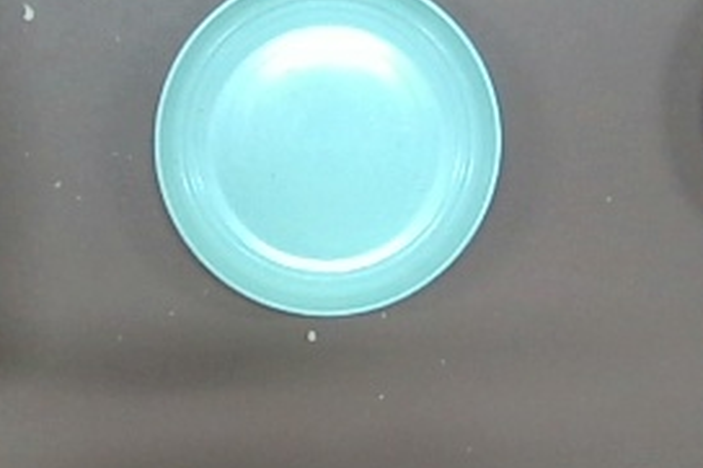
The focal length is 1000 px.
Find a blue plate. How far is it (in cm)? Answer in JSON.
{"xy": [329, 112], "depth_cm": 58.5}
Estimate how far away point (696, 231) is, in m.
0.612
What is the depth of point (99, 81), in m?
0.586
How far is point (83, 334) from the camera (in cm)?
61.1
